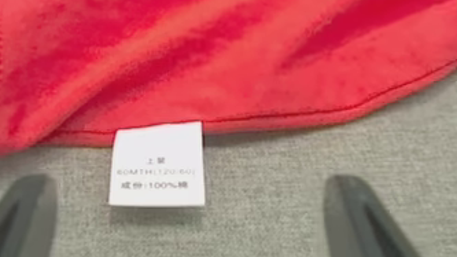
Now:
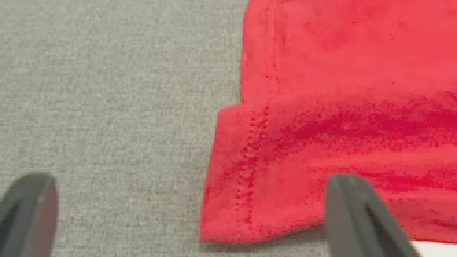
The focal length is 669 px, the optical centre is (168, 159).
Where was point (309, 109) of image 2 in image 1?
[62, 6]
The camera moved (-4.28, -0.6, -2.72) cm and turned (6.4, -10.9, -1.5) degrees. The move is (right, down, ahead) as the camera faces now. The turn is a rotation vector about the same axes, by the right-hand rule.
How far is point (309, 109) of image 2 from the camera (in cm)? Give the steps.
Match in image 1: (62, 6)
Lens distortion: small
Without the rotation = (62, 6) rotated by (-6.4, 10.9, 1.5) degrees = (194, 83)
Disparity in x = 194 − 309 = -115 px
Pixels from centre = 194 − 168 = 26 px
Depth = (focal length × move right − pixels from centre × move ahead) / disparity = (669 × (-4.28) − 26 × (-2.72)) / (-115) = (-2863.32 − (-70.72)) / (-115) = -2792.6 / (-115) = 24.3 cm
